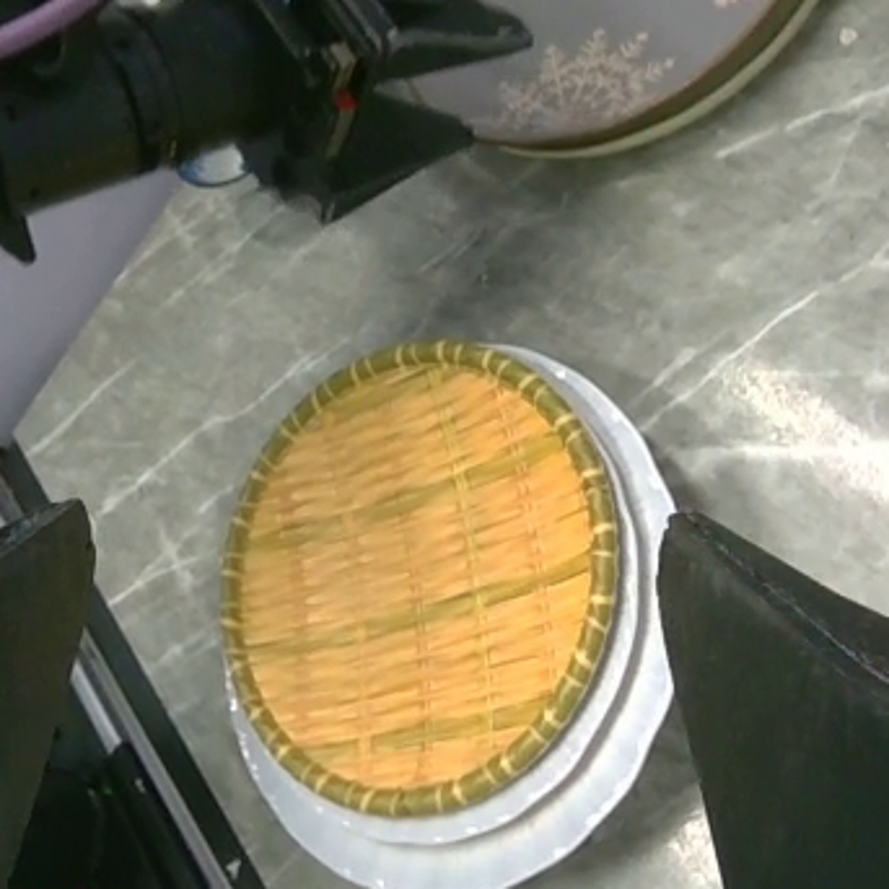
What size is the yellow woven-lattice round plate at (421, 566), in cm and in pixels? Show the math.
Real span ≈ 17.5 cm
Edges: (421, 346), (421, 815)
Apparent span = 815 - 346 = 469 px
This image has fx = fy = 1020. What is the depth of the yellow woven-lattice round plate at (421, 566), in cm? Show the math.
Distance from the camera = focal length × real span / apparent span = 1020 × 17.5 / 469 = 38.1 cm
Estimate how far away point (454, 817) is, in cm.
34.9
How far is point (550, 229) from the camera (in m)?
0.460
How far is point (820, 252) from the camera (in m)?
0.382
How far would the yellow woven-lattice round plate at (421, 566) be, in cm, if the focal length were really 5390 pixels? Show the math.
Distance from the camera = focal length × real span / apparent span = 5390 × 17.5 / 469 = 201.1 cm
